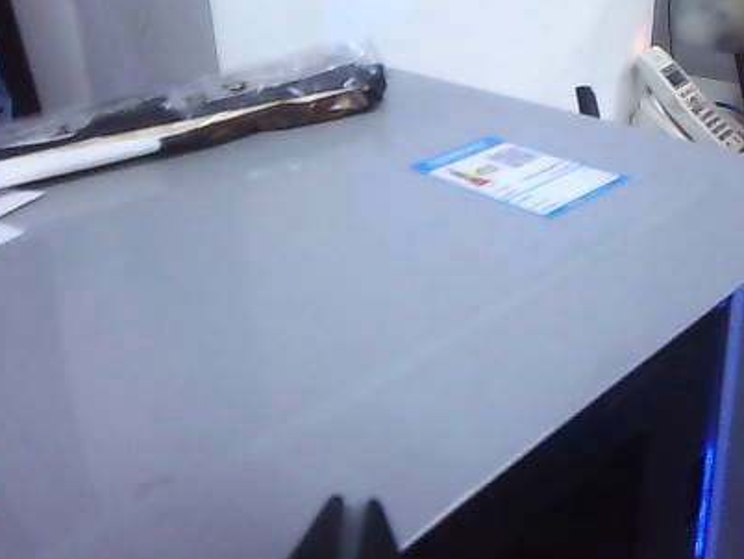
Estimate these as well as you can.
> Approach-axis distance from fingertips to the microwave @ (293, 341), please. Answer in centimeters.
9.1
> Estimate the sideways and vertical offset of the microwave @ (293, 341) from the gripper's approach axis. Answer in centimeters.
left by 2.6, down by 5.3
